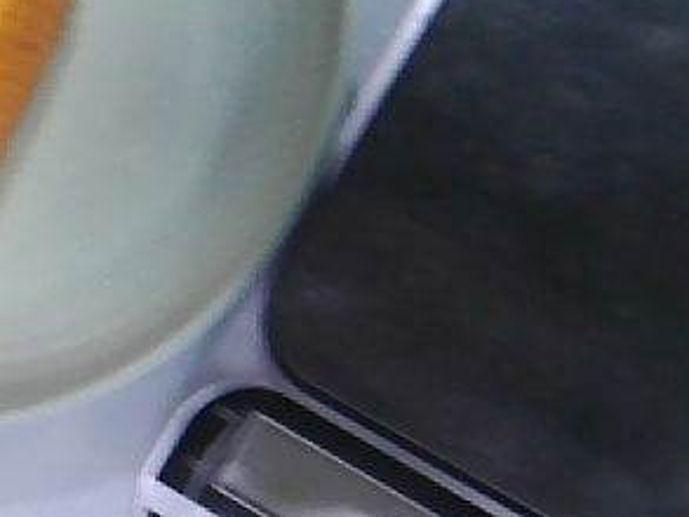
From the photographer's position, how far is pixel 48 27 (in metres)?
0.28

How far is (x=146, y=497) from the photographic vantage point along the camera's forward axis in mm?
269

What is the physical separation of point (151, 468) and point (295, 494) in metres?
0.04

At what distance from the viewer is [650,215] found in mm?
251

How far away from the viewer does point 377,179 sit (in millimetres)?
257

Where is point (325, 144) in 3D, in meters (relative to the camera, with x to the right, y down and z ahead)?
(-0.004, -0.026, 0.266)

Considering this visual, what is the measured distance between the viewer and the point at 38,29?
280mm

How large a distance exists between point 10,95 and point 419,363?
0.12 metres

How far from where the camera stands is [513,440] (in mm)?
250

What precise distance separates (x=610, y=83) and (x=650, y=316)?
1.97 inches

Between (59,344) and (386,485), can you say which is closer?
(386,485)

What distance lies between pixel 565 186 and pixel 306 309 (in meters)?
0.06

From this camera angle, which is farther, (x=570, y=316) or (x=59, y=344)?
(x=59, y=344)

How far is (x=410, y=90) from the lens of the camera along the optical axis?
0.845 feet

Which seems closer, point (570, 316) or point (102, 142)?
point (570, 316)

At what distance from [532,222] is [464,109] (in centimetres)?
2.9

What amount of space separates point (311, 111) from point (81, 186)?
0.216 feet

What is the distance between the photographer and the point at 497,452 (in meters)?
0.25

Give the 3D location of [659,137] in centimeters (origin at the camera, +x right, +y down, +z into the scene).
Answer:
(6.6, -2.5, 25.2)

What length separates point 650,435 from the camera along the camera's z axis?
0.25 m

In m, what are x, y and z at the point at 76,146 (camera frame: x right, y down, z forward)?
(-0.069, -0.029, 0.296)
